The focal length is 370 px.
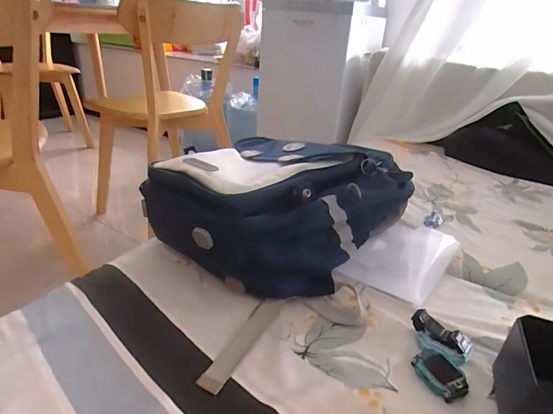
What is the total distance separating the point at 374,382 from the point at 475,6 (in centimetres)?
115.3

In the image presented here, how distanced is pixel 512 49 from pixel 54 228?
4.655 ft

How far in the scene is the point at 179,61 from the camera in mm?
1931

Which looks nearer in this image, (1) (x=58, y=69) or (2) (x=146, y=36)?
(2) (x=146, y=36)

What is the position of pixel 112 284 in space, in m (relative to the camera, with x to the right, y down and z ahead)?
(-0.223, 0.105, 0.505)

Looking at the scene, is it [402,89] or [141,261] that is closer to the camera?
[141,261]

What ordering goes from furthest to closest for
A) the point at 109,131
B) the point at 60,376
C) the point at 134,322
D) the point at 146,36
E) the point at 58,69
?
1. the point at 58,69
2. the point at 109,131
3. the point at 146,36
4. the point at 134,322
5. the point at 60,376

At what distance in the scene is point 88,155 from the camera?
2141 millimetres

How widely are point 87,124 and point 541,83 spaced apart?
260.4cm

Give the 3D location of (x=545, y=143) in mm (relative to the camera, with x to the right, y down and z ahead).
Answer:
(734, -174, 1015)

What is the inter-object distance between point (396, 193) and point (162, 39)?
0.910m

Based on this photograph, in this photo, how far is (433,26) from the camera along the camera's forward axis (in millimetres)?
1186

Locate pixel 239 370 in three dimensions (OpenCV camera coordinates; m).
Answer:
(-0.039, 0.172, 0.392)

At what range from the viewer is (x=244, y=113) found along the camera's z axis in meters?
1.718

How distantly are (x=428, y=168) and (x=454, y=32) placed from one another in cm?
46.8

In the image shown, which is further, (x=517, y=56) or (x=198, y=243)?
(x=517, y=56)

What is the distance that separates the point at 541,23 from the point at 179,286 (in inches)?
51.77

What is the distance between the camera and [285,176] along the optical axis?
1.596ft

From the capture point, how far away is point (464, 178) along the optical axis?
0.955 m

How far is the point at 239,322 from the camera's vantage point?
1.478 ft

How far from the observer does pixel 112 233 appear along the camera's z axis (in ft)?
4.635

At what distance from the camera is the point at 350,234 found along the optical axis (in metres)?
0.482

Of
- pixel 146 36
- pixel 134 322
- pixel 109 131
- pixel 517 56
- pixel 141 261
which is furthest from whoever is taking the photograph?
pixel 109 131
